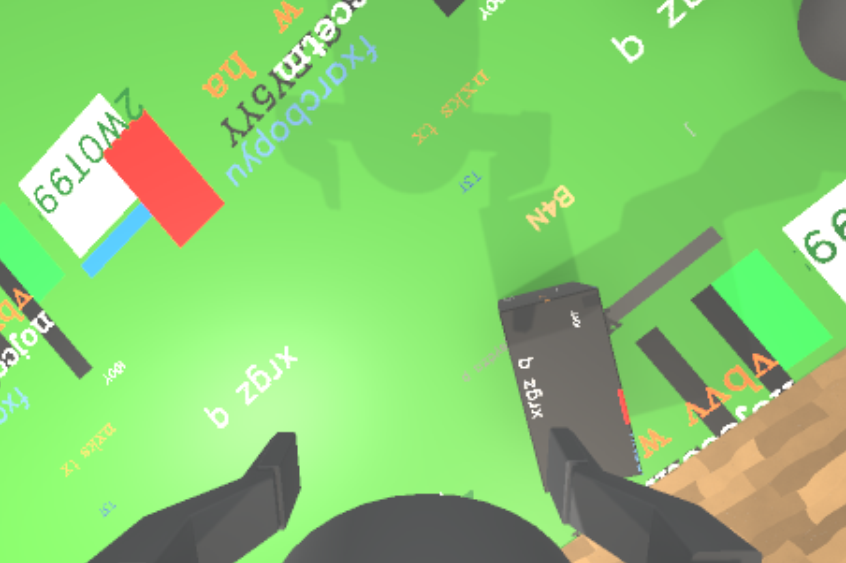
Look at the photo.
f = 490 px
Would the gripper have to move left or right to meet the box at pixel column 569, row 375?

Right

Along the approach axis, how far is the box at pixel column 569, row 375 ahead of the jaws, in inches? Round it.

2 inches

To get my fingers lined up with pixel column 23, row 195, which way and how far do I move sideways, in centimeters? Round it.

Left: 25 centimeters

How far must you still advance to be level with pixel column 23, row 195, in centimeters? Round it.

19 centimeters

